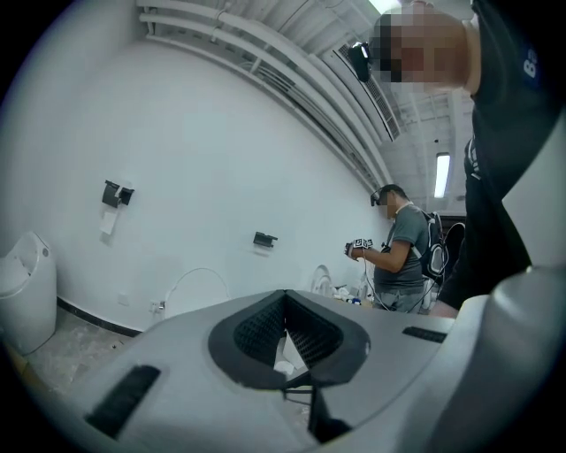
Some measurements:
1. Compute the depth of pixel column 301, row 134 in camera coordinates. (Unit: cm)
Maybe 136.6 centimetres.
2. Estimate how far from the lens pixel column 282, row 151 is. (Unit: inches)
Somewhere near 48.5 inches.
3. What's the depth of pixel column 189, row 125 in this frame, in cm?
The camera is 74.3 centimetres from pixel column 189, row 125.
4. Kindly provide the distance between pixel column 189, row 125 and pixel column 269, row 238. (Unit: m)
I get 1.110 metres.
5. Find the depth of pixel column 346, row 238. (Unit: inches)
74.4 inches from the camera.
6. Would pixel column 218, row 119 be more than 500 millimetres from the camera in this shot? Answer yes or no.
yes
